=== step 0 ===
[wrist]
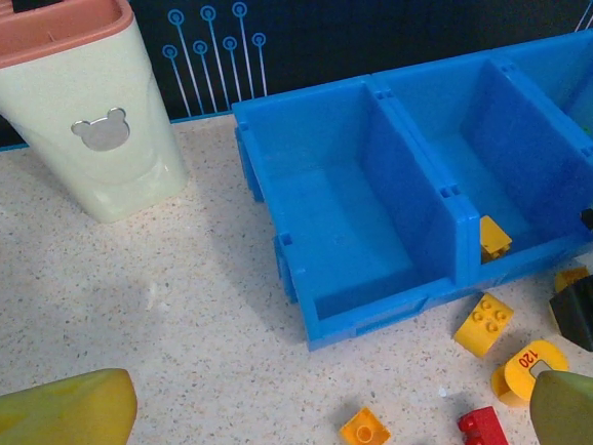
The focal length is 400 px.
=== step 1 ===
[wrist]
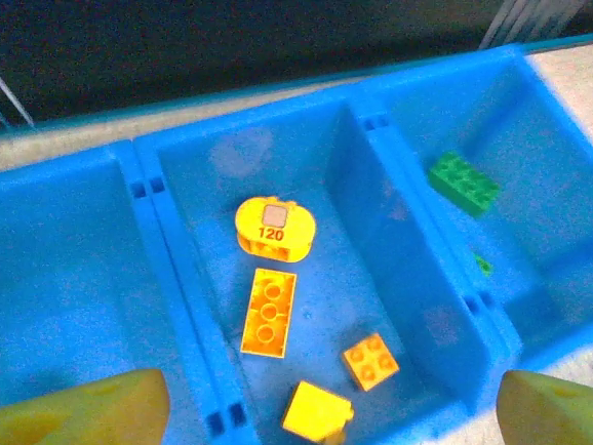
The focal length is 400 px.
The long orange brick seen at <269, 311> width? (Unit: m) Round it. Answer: 0.03 m
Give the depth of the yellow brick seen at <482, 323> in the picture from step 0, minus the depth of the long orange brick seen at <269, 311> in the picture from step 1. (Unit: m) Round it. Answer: 0.08 m
